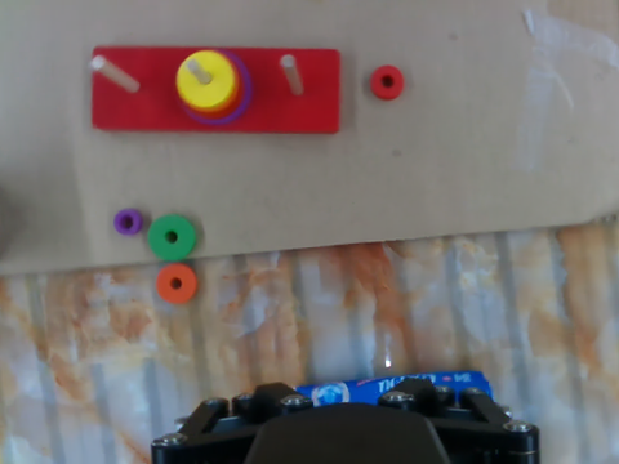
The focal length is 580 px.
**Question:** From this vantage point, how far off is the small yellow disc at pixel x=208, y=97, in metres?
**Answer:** From the lens, the small yellow disc at pixel x=208, y=97 is about 0.389 m away.

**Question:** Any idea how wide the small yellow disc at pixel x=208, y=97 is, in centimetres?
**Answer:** The true width of the small yellow disc at pixel x=208, y=97 is 4.0 cm.

